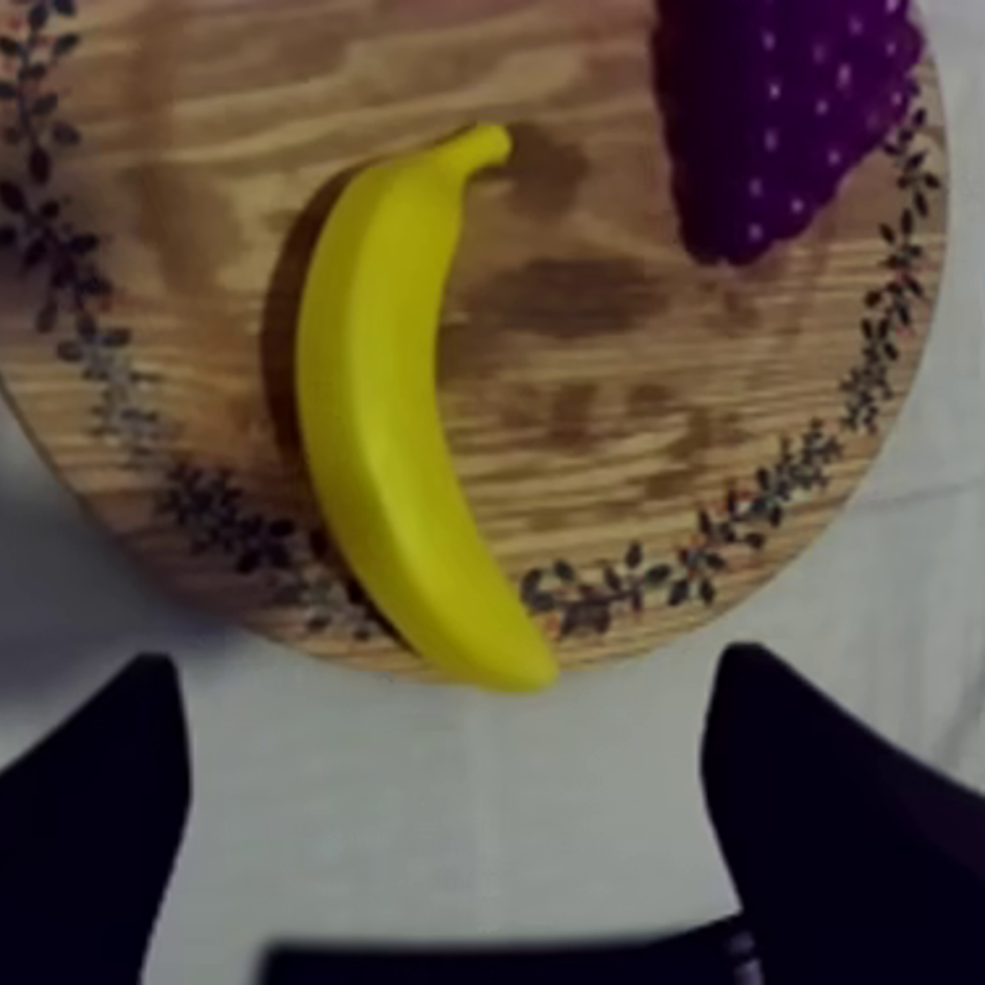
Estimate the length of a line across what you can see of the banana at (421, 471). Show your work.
Real size ≈ 13.9 cm
Endpoints: (393, 158), (439, 669)
Size in pixels = √((439 − 393)² + (669 − 158)²) = 513 px
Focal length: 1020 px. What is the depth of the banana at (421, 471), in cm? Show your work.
Depth = focal length × real size / size in pixels = 1020 × 13.9 / 513 = 27.6 cm
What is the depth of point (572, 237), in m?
0.300
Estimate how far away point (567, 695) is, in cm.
32.4
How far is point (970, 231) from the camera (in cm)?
36.4
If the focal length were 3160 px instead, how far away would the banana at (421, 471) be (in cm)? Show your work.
Depth = focal length × real size / size in pixels = 3160 × 13.9 / 513 = 85.6 cm
